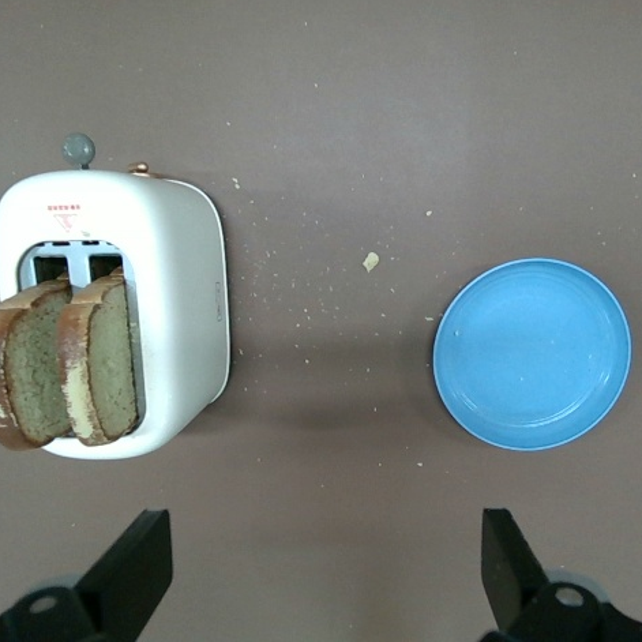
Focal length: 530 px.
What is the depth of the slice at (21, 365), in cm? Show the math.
Actual size ≈ 10.5 cm
Edges: (20, 449), (22, 291)
Size in pixels = √((22 − 20)² + (449 − 291)²) = 158 px
Depth = focal length × actual size ÷ size in pixels = 530 × 10.5 ÷ 158 = 35.2 cm
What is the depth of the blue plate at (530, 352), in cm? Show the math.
Actual size ≈ 19.6 cm
Edges: (434, 354), (630, 354)
Size in pixels = 630 − 434 = 196 px
Depth = focal length × actual size ÷ size in pixels = 530 × 19.6 ÷ 196 = 53.0 cm
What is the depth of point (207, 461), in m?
0.579
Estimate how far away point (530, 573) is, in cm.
11.5
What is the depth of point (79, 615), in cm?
10.0
